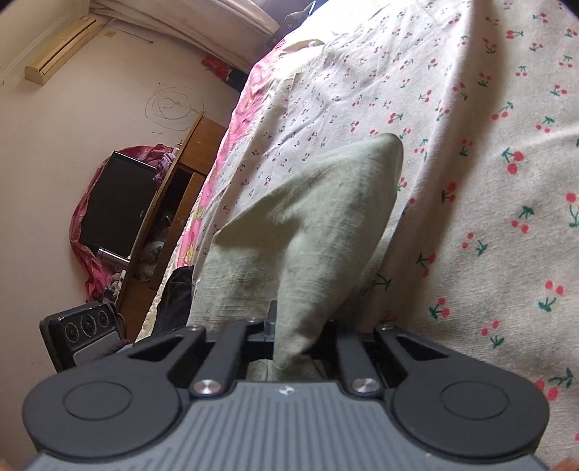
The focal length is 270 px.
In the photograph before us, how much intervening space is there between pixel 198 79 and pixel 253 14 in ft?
2.64

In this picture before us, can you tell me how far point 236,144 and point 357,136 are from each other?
536 mm

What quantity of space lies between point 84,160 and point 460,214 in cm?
202.4

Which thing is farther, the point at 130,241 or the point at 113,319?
the point at 130,241

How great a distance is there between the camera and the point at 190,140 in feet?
4.46

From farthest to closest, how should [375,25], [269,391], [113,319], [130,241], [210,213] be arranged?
[130,241] → [210,213] → [375,25] → [113,319] → [269,391]

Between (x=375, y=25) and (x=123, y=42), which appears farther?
(x=123, y=42)

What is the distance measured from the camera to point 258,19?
1492 mm

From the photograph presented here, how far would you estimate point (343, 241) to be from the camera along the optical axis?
9.2cm

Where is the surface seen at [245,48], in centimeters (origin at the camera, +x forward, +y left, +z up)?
(178.9, 33.7, 160.8)

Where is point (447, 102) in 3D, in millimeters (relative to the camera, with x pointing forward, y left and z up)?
(134, -105, 91)

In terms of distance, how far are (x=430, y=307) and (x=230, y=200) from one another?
1.272ft

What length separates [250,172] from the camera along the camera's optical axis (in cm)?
44.6

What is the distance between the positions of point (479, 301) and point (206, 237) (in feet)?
1.42

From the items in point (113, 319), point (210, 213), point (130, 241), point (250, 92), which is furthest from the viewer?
point (130, 241)

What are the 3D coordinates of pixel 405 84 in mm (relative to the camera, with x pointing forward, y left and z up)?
(205, -113, 150)

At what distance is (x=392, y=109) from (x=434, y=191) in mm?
123

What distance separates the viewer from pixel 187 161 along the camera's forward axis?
1340 millimetres

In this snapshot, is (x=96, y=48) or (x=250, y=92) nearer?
(x=250, y=92)

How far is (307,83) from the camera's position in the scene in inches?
16.75

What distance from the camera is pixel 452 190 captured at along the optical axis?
0.419 feet

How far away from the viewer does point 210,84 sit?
6.807 ft

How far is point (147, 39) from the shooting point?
170.8 centimetres
